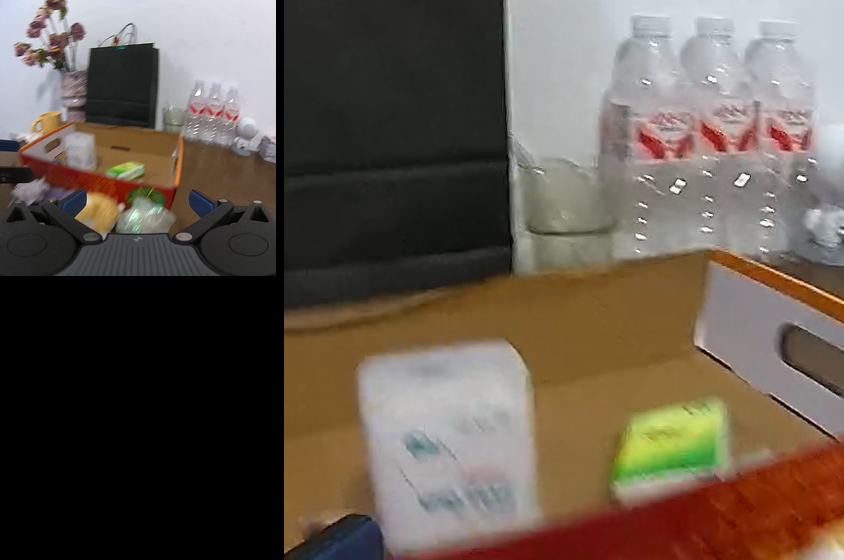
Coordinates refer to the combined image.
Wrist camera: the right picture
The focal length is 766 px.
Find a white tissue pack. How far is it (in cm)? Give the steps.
Location: (446, 433)
Edge pixels: (368, 460), (534, 436)
Apparent span = √((534 − 368)² + (460 − 436)²) = 168 px
Physical span ≈ 6.3 cm
Distance from the camera = focal length × physical span / apparent span = 766 × 6.3 / 168 = 28.7 cm
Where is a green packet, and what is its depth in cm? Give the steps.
Location: (673, 446)
Edge pixels: (613, 462), (729, 438)
Apparent span = √((729 − 613)² + (462 − 438)²) = 118 px
Physical span ≈ 5.4 cm
Distance from the camera = focal length × physical span / apparent span = 766 × 5.4 / 118 = 35.1 cm
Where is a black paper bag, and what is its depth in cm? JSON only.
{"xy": [327, 88], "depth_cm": 45.0}
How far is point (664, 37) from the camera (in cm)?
60.9
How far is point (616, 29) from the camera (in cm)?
62.6
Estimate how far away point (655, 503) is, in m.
0.234
